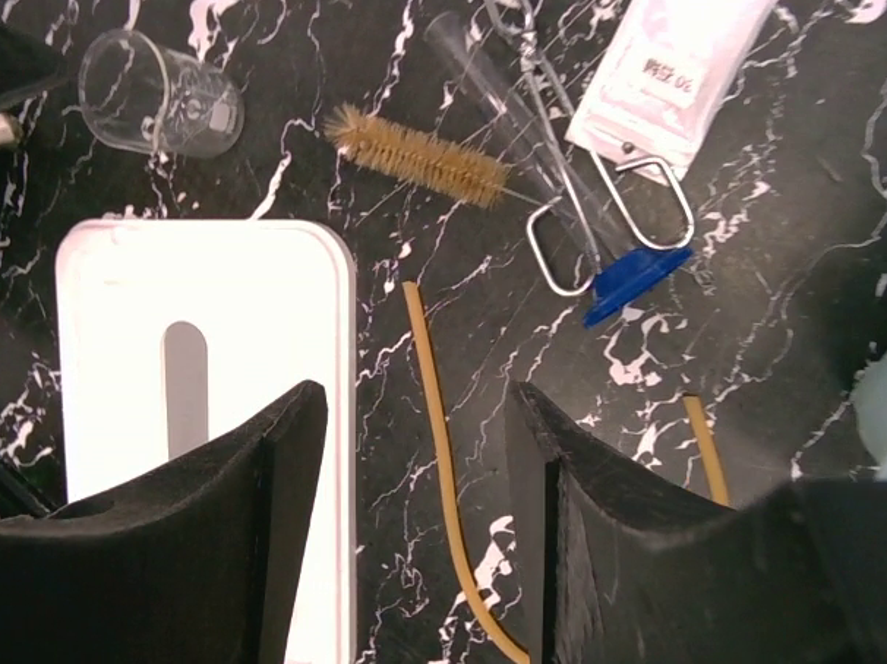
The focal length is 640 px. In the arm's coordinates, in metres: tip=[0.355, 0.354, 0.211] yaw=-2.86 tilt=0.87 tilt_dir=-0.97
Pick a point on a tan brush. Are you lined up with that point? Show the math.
Tan brush: pixel (390, 148)
Going straight down, the gripper lands at: (556, 331)
Gap right in the picture ≈ -0.080 m
Gap up in the picture ≈ 0.094 m
Picture right, in the arm's axes = (cos(yaw), sin(yaw)) = (cos(-2.86), sin(-2.86)) = (-0.961, -0.278)
Picture up, in the arm's axes = (-sin(yaw), cos(yaw)) = (0.278, -0.961)
Move = gap right × picture right + gap up × picture up = -0.080 × (-0.961, -0.278) + 0.094 × (0.278, -0.961) = (0.103, -0.068) m
New position = tip + move = (0.355, 0.354) + (0.103, -0.068) = (0.458, 0.286) m
Length of the move = √(0.103² + (-0.068)²) = 0.123 m
Lined up (within 0.02 m)? 0.123 ≥ 0.02, so no
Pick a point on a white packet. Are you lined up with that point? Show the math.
White packet: pixel (691, 24)
Going straight down, the gripper lands at: (556, 331)
Gap right in the picture ≈ 0.063 m
Gap up in the picture ≈ 0.142 m
Picture right, in the arm's axes = (cos(yaw), sin(yaw)) = (cos(-2.86), sin(-2.86)) = (-0.961, -0.278)
Picture up, in the arm's axes = (-sin(yaw), cos(yaw)) = (0.278, -0.961)
Move = gap right × picture right + gap up × picture up = 0.063 × (-0.961, -0.278) + 0.142 × (0.278, -0.961) = (-0.021, -0.154) m
New position = tip + move = (0.355, 0.354) + (-0.021, -0.154) = (0.334, 0.200) m
Length of the move = √((-0.021)² + (-0.154)²) = 0.155 m
Lined up (within 0.02 m)? 0.155 ≥ 0.02, so no
